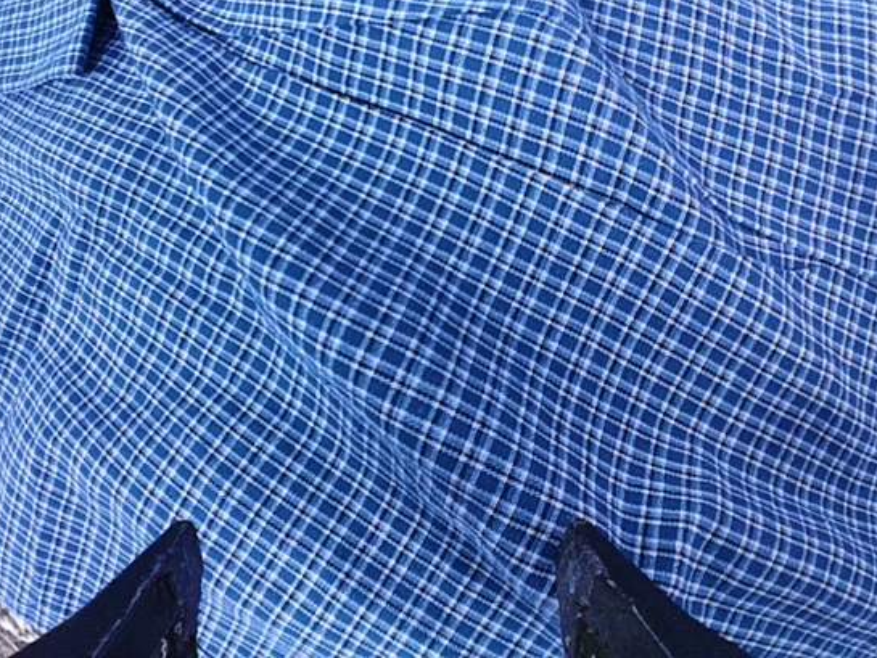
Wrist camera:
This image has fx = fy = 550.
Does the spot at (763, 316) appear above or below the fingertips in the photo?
above
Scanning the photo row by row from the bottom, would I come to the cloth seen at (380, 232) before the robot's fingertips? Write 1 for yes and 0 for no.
0
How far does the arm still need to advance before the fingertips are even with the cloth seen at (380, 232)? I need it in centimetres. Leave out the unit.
6.2
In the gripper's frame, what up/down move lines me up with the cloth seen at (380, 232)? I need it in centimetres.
up by 3.9
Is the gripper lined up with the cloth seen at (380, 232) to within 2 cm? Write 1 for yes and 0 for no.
0
